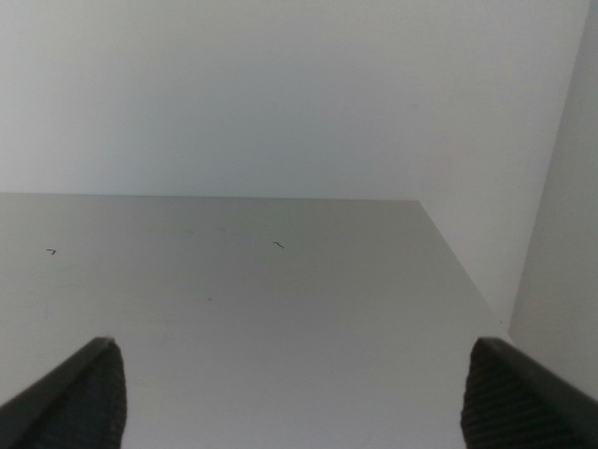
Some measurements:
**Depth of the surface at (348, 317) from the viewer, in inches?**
17.8 inches.

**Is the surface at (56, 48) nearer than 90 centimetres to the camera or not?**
Yes.

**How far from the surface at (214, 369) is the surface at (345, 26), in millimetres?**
380 millimetres.

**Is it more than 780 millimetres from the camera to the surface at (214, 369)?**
No.

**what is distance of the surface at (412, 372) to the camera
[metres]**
0.397 metres.

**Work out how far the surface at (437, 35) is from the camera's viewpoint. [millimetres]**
599 millimetres.

